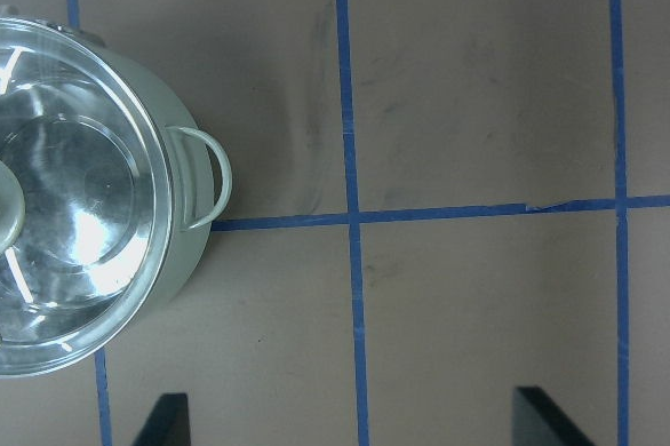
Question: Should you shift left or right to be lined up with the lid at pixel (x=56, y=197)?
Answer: left

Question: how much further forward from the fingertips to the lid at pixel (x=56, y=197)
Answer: about 27.0 cm

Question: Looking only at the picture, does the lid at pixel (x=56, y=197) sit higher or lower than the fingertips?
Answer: higher

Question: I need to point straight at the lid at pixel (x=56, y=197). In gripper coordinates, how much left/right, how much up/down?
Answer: 21.4 cm left, 4.1 cm up

